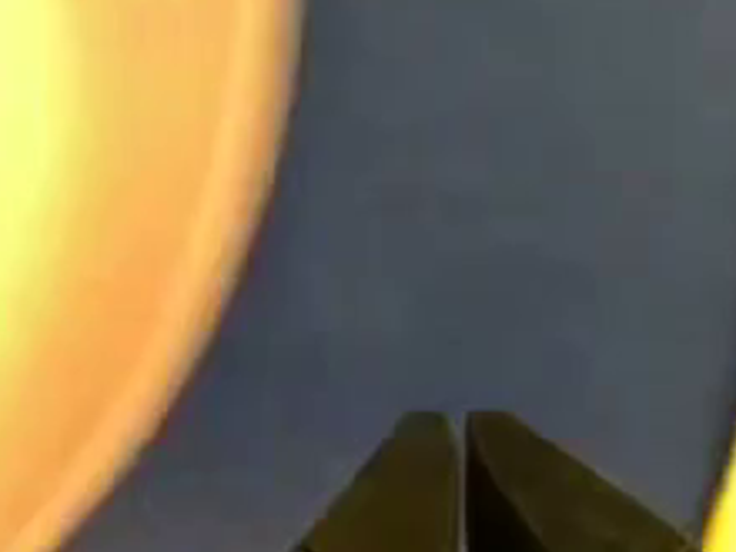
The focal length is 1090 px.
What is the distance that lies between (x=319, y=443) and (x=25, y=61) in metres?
0.083

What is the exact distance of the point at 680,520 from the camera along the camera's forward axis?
195 mm

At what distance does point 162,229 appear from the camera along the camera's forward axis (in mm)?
175

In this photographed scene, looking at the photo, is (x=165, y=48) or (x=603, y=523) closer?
(x=603, y=523)

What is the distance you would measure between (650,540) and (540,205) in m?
0.121

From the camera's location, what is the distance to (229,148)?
17.1 centimetres

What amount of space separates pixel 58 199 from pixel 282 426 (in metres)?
0.055

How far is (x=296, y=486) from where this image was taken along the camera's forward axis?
0.635 ft

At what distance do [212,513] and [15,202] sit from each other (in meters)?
0.064

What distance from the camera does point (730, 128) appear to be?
194 mm

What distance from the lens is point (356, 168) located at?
193mm

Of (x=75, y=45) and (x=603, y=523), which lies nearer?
(x=603, y=523)

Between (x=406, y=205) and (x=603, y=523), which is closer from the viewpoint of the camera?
(x=603, y=523)

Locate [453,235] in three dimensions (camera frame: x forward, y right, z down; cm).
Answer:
(19.4, 1.5, -0.7)

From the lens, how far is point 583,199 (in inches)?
7.64

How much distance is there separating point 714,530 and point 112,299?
0.368ft

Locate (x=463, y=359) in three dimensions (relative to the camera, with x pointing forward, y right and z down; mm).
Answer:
(194, 17, 15)

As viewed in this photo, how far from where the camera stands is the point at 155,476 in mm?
192

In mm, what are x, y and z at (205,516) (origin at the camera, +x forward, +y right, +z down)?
(192, -29, 43)

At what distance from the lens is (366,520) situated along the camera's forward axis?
0.262ft

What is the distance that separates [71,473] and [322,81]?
79 millimetres
